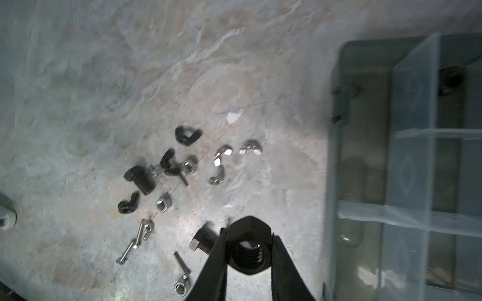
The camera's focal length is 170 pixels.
**Question:** Printed on a clear overhead transparency and flipped over, which side of the black nut seen at (250,237) would the black bolt seen at (136,174) show up on, right or left?
**Answer:** right

**Question:** If one person said the black nut seen at (250,237) is left of the black bolt seen at (136,174) and another said the black bolt seen at (136,174) is left of the black nut seen at (250,237), which claim would be wrong, the second claim or the first claim?
**Answer:** the first claim

**Question:** Which direction should the black nut seen at (250,237) be pushed, toward the camera or away from the camera, so it ends up the same distance from the lens as the black bolt seen at (136,174)?
**Answer:** away from the camera

